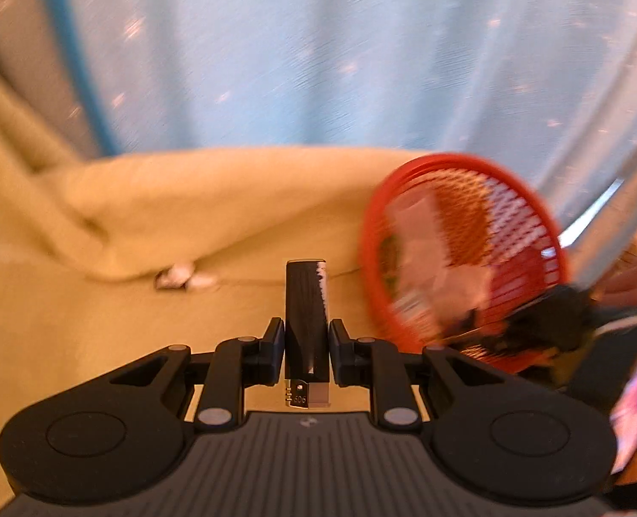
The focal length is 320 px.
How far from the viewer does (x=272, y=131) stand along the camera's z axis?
38.0cm

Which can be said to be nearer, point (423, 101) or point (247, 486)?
point (247, 486)

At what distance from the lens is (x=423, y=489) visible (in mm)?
42

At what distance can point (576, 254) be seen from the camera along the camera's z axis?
2.557 feet

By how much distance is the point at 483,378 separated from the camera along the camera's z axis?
0.08 metres

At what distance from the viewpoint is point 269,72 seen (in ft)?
1.01

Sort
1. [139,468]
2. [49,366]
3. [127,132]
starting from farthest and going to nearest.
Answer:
[127,132]
[49,366]
[139,468]

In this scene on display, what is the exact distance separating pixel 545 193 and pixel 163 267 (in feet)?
2.84

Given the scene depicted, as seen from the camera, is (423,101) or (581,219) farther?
(581,219)

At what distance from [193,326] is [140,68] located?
0.30 m

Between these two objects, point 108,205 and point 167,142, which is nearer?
point 108,205

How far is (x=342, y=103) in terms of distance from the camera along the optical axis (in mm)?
352

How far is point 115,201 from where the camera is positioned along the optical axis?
257 millimetres

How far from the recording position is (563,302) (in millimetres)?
167

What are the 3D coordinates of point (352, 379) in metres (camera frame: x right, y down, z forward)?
(0.012, 0.042, 0.104)

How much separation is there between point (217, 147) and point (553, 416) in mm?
401

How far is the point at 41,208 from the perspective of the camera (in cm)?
20.8

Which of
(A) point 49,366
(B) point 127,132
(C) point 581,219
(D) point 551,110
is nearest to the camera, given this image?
(A) point 49,366

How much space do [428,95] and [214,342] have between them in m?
0.46

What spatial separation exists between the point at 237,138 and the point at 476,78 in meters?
0.37

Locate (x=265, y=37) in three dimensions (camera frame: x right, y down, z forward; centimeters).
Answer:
(-5.4, -22.9, 26.9)

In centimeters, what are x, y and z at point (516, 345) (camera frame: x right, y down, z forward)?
(15.9, 7.0, 21.3)

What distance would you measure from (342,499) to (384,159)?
301mm
